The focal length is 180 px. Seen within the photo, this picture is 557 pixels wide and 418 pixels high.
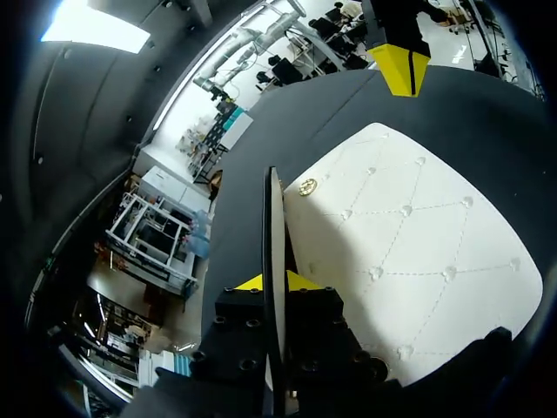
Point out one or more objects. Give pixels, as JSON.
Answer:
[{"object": "small gold stud", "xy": [305, 186]}]

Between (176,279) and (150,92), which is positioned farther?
(150,92)

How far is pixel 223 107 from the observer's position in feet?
14.52

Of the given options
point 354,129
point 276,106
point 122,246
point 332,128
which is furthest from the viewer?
point 122,246

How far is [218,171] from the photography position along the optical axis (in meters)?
5.06

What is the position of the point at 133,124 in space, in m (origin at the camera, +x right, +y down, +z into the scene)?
(-4.338, -2.459, 3.832)

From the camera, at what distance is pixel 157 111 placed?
12.856ft

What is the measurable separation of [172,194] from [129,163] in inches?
84.48

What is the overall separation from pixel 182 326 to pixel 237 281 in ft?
11.29

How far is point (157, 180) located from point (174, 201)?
2.776 feet

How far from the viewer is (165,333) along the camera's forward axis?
290.3cm

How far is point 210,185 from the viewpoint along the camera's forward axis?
5180 mm

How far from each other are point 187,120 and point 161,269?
13.717 feet

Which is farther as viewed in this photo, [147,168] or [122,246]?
[147,168]

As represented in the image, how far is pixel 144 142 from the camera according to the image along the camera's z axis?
4372 millimetres

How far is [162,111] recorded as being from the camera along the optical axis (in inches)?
162.70

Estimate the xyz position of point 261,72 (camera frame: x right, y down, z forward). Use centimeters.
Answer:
(-47.9, -381.8, 421.9)

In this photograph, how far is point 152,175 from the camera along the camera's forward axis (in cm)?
415.1
